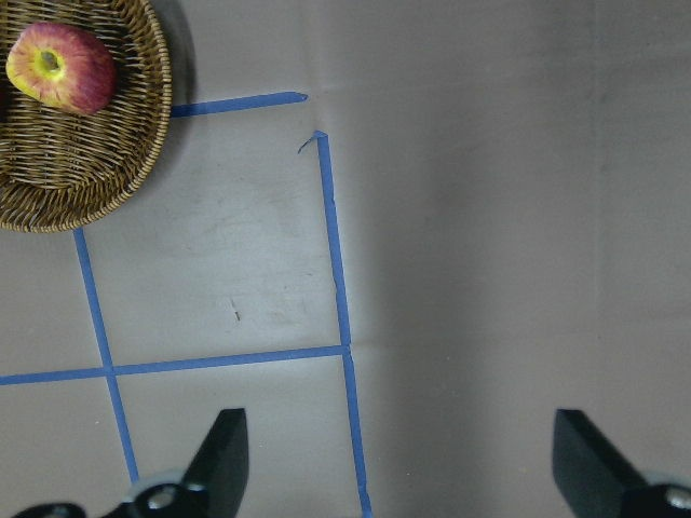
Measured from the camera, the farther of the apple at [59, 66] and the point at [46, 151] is the point at [46, 151].
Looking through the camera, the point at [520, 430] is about 49.3 cm away.
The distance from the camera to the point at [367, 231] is 45.5 cm.
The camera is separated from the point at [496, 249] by 45.5 cm.
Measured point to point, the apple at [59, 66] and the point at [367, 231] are 27.6 cm apart.
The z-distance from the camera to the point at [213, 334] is 48.0 cm.
